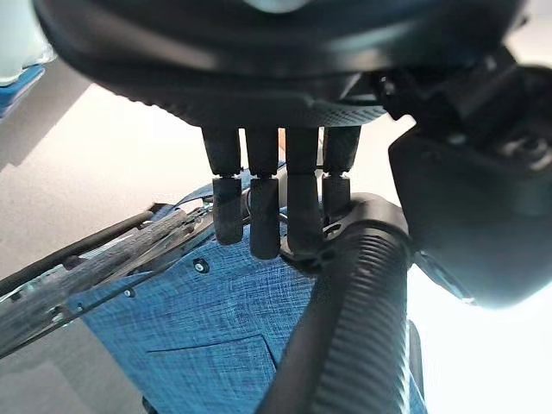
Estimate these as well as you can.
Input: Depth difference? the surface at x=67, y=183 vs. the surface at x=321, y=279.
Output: 59.4 centimetres
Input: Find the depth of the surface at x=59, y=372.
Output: 51.8 centimetres
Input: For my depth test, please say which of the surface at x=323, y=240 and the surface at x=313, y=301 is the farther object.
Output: The surface at x=323, y=240
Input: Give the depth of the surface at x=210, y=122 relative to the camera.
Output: 8.8 centimetres
